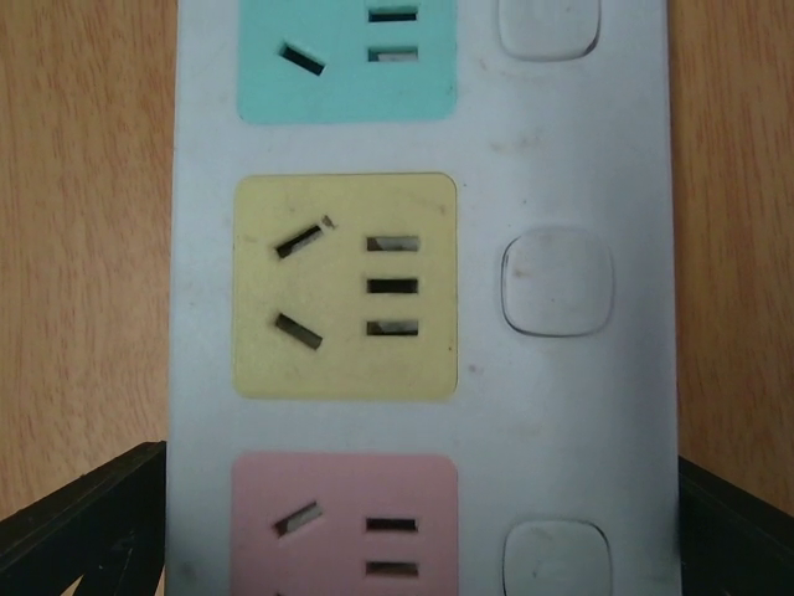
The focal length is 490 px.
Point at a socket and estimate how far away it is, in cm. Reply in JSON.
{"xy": [572, 410], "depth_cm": 7.2}
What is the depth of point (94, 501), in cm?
6.9
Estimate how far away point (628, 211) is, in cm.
7.3
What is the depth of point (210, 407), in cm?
7.5
